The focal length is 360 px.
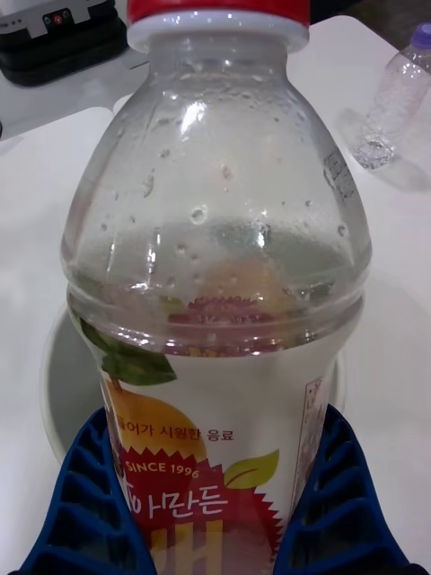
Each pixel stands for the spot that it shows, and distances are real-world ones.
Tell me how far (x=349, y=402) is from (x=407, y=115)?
41.4 centimetres

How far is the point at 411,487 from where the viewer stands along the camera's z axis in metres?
0.391

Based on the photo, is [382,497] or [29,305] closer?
[382,497]

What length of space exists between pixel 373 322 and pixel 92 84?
2.086 meters

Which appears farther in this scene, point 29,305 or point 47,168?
point 47,168

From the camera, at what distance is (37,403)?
0.451 meters

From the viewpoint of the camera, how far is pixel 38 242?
56.1 centimetres

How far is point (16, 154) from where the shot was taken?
64.7cm

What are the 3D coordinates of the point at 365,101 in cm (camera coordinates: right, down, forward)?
(30.0, -37.0, 68.3)

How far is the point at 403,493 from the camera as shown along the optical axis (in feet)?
1.276

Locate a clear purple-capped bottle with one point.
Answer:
(388,104)

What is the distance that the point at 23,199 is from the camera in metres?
0.599

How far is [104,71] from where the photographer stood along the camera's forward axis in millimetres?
2002

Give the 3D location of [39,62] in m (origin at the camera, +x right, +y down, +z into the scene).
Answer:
(-0.926, -1.228, 1.876)

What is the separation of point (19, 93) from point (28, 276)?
74.94 inches

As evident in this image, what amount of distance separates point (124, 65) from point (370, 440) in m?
2.299

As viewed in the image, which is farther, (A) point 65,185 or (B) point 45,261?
(A) point 65,185

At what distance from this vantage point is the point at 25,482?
411 mm
